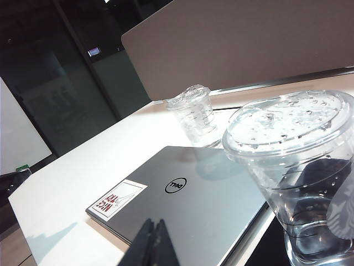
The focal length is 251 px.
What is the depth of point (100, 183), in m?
0.632
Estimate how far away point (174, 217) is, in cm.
34.9
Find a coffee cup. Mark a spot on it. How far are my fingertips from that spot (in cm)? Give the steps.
Where the fingertips would meet: at (156, 230), depth ≈ 9.6 cm
Coffee cup: at (298, 165), depth ≈ 15.5 cm
Forward = object depth - fingertip depth = 15.5 - 9.6 = 5.9 cm
Right of the fingertips ≈ 8.2 cm
Down from the fingertips ≈ -1.6 cm
Distance = √(forward² + right² + down²) = √(5.9² + 8.2² + (-1.6)²) = 10.2 cm
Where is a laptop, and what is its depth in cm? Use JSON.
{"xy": [210, 194], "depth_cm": 35.8}
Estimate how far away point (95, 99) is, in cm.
338.2
